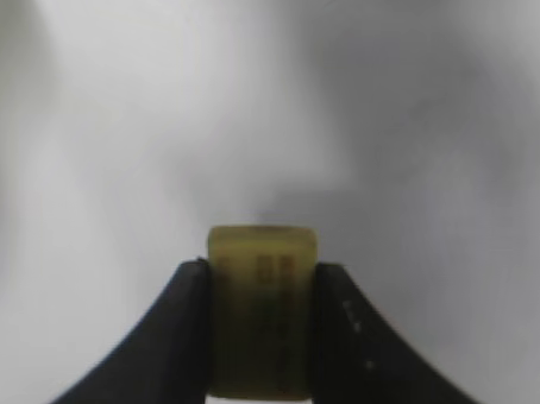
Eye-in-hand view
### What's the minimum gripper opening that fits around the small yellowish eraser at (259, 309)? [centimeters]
1.8 centimeters

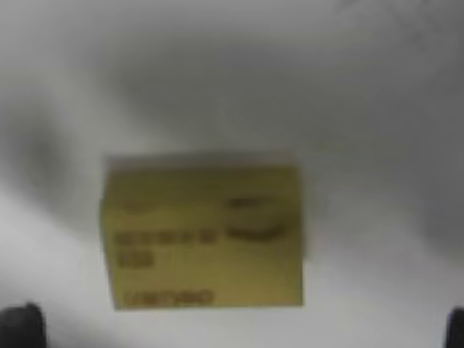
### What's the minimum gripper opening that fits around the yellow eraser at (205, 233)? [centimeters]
3.3 centimeters

